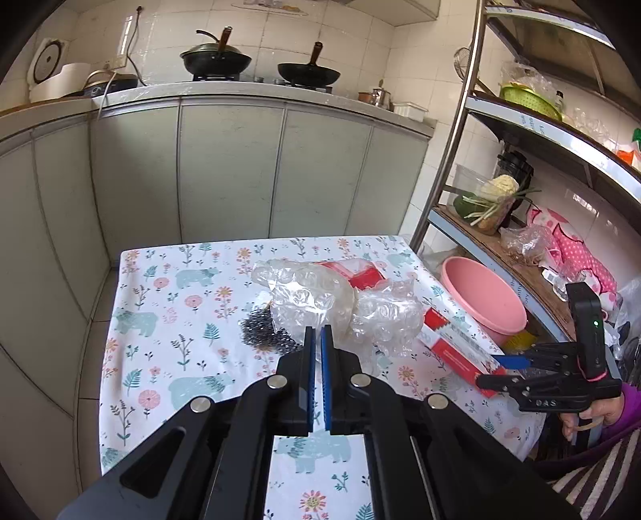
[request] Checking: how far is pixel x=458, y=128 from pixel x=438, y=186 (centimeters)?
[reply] 20.4
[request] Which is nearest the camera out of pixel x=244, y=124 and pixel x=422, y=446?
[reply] pixel x=422, y=446
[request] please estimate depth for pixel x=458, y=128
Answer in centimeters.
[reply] 55.1
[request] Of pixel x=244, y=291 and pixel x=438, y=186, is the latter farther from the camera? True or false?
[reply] true
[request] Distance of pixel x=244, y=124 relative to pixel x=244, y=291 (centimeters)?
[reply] 73.6
